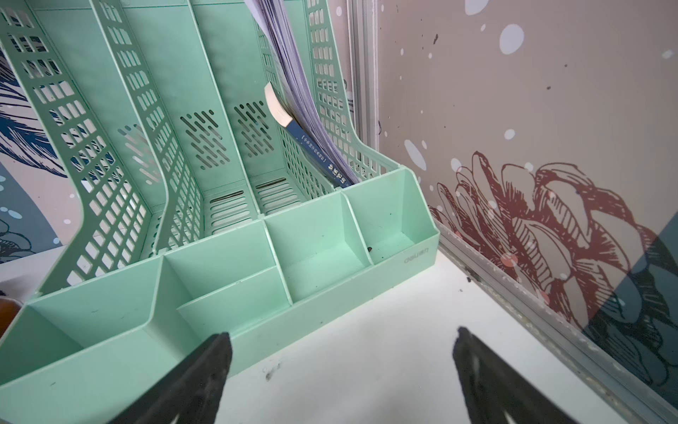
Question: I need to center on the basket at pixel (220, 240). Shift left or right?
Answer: left

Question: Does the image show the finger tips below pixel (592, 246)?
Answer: yes

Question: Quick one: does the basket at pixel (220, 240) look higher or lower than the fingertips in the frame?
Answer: higher

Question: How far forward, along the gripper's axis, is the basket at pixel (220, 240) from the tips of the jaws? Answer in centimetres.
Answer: 10.8

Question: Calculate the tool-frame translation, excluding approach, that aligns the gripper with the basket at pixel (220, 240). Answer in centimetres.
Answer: left: 10.4 and down: 2.5

